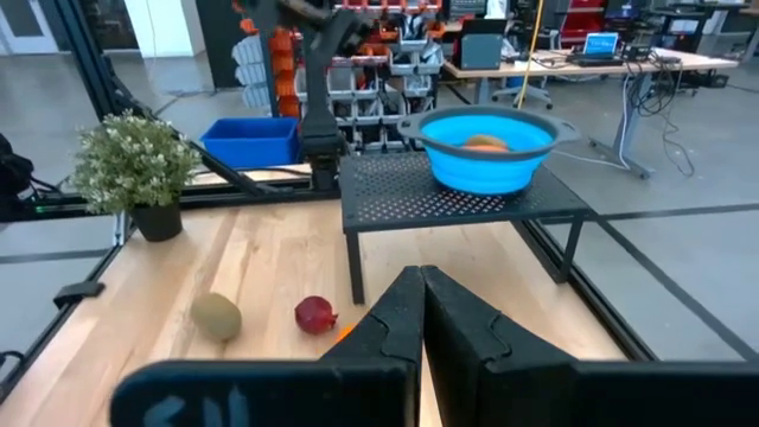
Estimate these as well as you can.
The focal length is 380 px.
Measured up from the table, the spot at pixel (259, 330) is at 0 mm.
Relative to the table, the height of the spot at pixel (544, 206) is 139 mm.
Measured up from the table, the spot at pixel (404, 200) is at 136 mm.
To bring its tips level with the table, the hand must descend 316 mm.
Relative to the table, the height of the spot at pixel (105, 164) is 169 mm.
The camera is 388 mm above the table.
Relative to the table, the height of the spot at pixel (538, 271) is 0 mm.
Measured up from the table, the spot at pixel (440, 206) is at 137 mm.
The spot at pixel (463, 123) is 198 mm above the table.
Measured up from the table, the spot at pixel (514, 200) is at 138 mm.
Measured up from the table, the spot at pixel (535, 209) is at 138 mm.
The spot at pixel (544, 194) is 139 mm above the table.
